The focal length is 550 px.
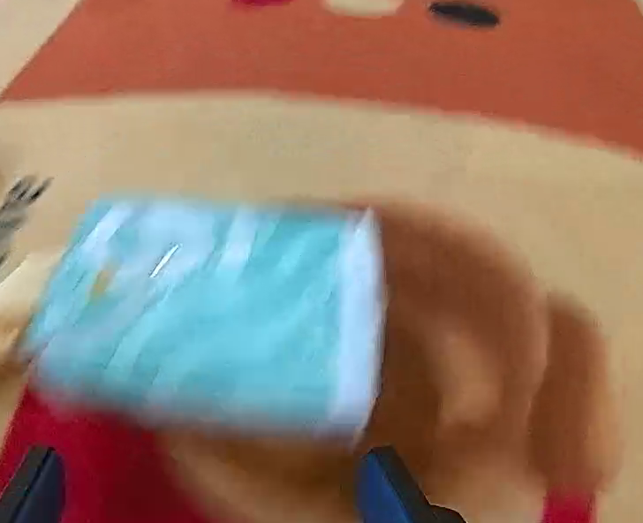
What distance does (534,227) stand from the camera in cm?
16.2

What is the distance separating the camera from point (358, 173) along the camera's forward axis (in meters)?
0.18

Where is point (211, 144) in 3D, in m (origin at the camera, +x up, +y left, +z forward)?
(0.042, 0.038, 0.190)

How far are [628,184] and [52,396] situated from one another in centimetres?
20.1

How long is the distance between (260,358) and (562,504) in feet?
0.27

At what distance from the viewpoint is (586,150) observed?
0.602 ft

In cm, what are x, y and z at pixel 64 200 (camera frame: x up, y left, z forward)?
(2.3, 9.0, 17.7)

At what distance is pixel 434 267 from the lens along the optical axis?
6.06 inches

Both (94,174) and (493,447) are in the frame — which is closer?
(493,447)

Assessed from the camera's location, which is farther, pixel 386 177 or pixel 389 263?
pixel 386 177

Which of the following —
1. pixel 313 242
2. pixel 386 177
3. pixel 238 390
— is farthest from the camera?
pixel 386 177

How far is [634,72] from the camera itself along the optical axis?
8.65 inches

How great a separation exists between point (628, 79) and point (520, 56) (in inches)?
2.15

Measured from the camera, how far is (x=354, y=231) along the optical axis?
0.13 m

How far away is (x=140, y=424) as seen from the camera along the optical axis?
0.416 ft

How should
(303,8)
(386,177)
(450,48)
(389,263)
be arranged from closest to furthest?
1. (389,263)
2. (386,177)
3. (450,48)
4. (303,8)

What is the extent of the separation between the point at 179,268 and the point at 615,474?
0.12m

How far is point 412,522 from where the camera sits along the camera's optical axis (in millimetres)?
86

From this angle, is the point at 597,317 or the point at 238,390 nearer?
the point at 238,390

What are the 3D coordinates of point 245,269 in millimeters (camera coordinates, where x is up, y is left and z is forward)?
(-2, 17, 121)

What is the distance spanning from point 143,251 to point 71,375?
0.03 m

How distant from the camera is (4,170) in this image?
0.19 m

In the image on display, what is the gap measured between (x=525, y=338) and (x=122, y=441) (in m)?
0.11
